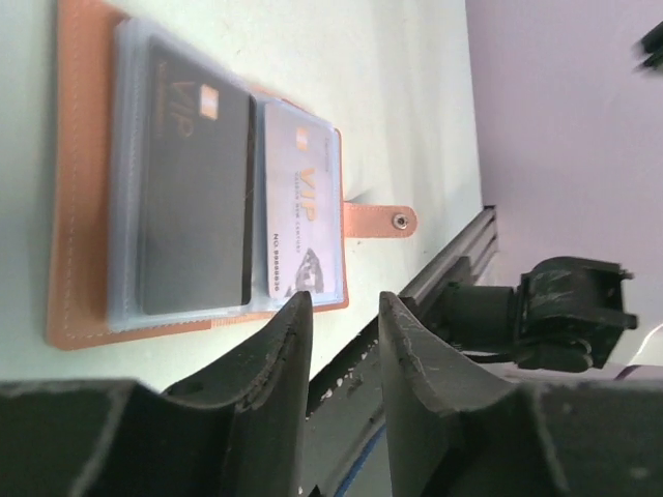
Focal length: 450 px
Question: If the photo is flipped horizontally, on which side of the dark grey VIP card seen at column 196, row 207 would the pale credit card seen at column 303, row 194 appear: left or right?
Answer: Left.

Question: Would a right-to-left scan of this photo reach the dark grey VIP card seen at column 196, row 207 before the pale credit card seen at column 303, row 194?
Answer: No.

